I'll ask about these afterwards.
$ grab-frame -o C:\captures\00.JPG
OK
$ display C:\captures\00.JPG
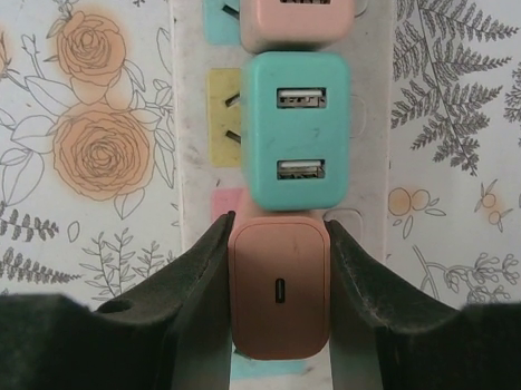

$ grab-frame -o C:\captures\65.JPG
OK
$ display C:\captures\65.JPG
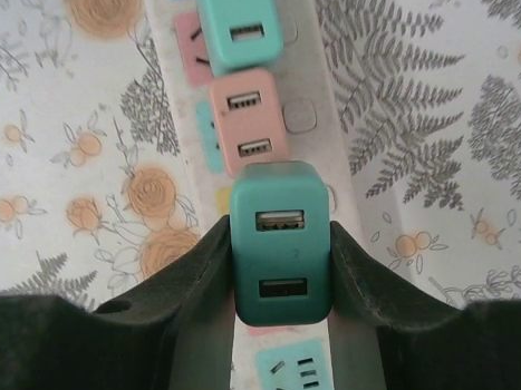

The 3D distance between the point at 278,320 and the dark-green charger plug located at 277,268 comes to 1.5 centimetres.
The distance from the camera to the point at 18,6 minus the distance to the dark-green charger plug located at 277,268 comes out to 12.1 centimetres.
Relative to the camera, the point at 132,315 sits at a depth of 7.1 centimetres.
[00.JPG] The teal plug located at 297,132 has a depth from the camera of 10.5 centimetres.
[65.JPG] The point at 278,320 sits 11.9 centimetres from the camera.
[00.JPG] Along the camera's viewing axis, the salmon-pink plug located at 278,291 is 11.8 centimetres out.
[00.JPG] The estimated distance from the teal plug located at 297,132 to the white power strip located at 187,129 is 5.7 centimetres.
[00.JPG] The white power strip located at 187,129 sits 15.1 centimetres from the camera.
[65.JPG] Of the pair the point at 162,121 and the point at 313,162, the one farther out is the point at 162,121.
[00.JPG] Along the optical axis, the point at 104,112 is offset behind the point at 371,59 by 2.9 centimetres.
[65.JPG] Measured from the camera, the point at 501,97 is 22.8 centimetres away.
